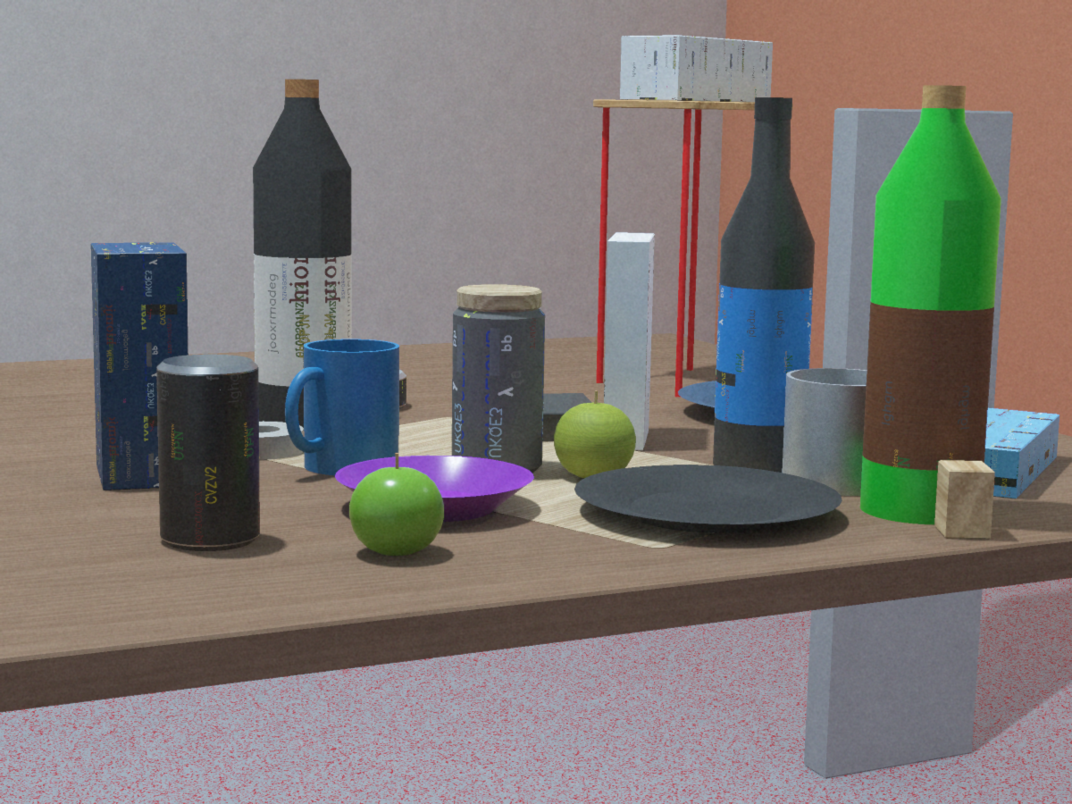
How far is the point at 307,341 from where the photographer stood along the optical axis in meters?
1.530

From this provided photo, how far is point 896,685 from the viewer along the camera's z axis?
3227mm

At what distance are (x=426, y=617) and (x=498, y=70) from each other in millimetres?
4151

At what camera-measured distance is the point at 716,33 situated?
557.9cm

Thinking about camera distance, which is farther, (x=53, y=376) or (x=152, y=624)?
(x=53, y=376)

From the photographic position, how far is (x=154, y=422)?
1294 mm

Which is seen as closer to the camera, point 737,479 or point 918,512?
point 918,512

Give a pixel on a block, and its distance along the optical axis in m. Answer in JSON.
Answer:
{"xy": [964, 499], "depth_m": 1.188}

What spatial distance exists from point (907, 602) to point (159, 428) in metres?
2.312

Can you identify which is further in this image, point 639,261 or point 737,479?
point 639,261

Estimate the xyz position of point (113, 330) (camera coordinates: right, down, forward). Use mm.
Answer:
(-314, -53, 1273)

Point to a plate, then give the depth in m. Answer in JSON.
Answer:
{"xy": [707, 497], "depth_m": 1.287}

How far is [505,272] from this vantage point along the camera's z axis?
16.833 feet

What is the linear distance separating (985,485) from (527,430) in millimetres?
362

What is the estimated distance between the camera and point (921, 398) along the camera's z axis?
3.998 feet

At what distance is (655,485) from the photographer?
130.5 centimetres

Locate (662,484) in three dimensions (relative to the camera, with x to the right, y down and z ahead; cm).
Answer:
(9.6, 6.3, 130.8)

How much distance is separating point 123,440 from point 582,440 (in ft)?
1.144

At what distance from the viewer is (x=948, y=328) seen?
1208mm
